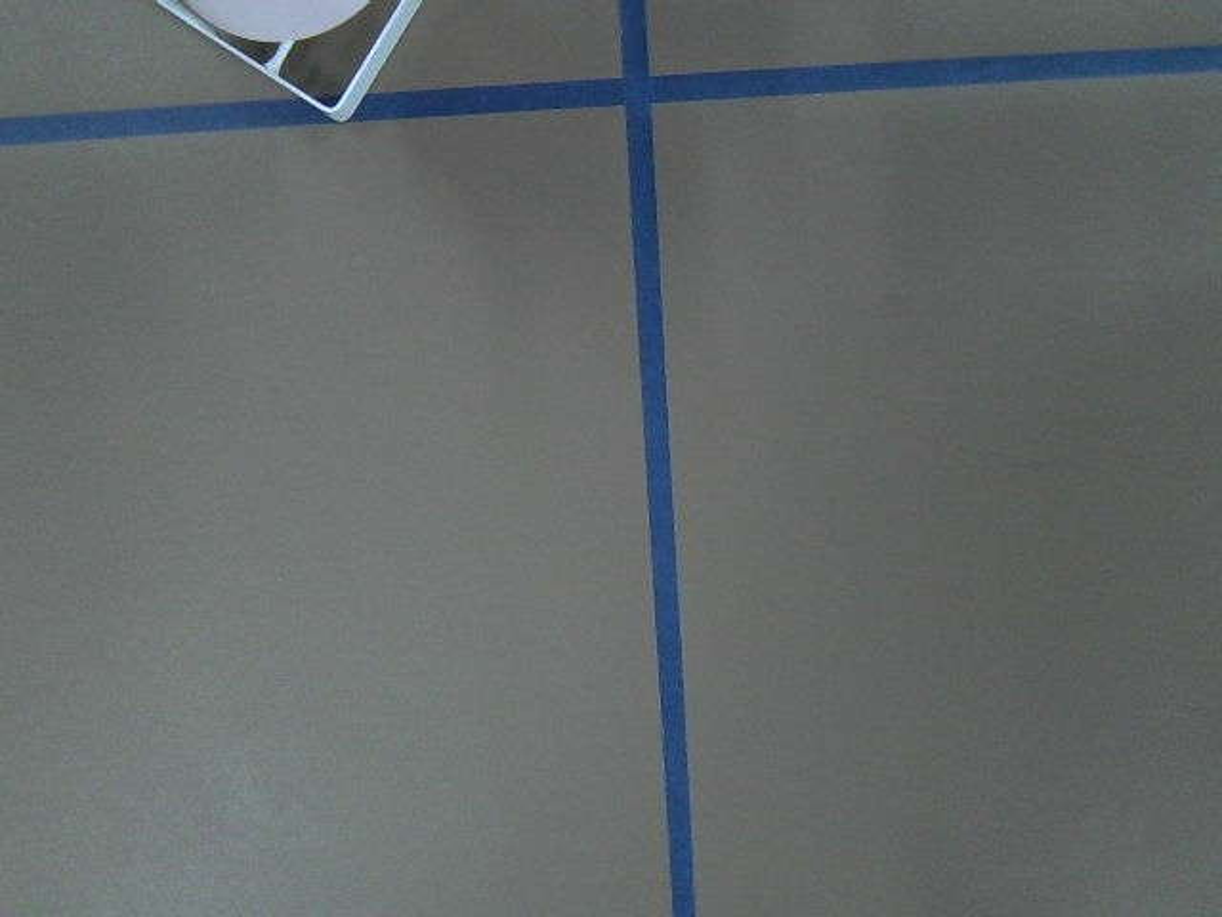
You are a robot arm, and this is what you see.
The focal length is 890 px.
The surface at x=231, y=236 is 0.0in above the work surface.
